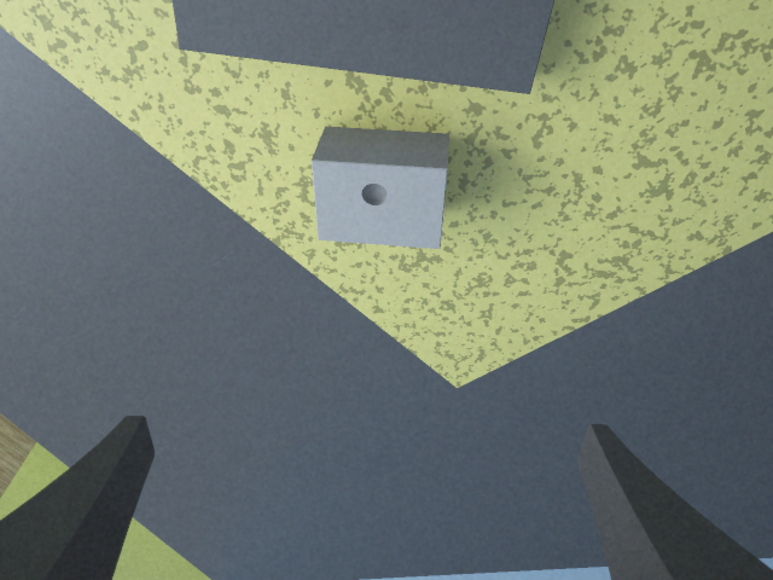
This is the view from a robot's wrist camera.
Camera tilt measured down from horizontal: 48 degrees
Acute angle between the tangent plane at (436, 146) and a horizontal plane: 90 degrees
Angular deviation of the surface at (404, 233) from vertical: 90 degrees
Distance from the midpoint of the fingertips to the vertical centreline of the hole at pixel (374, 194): 2 in
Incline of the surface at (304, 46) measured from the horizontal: 0 degrees
